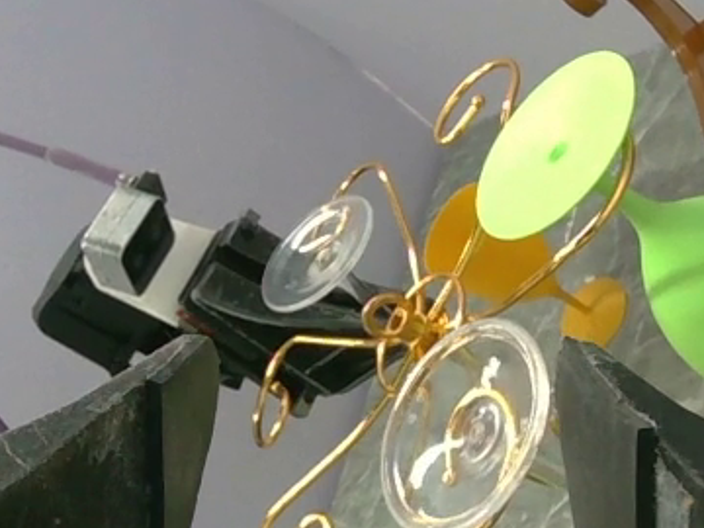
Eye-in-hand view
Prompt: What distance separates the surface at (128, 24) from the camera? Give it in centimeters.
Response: 94.8cm

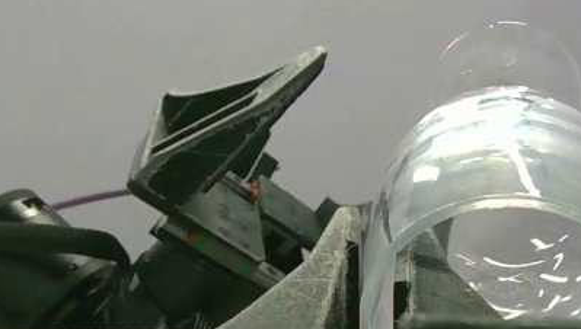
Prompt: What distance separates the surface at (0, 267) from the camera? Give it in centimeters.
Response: 31.7cm

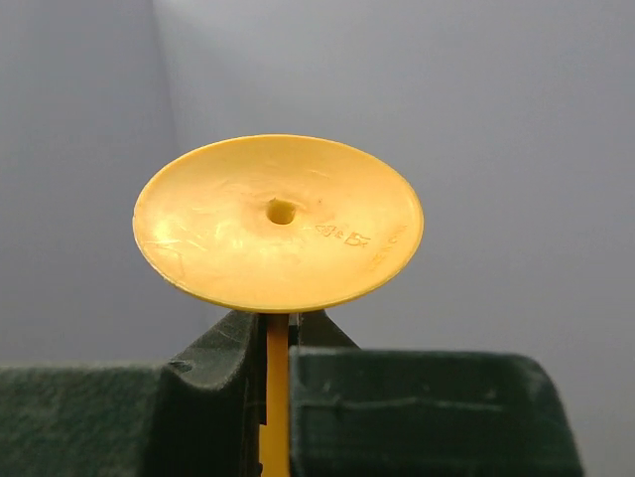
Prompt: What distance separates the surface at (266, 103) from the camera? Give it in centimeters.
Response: 63.3cm

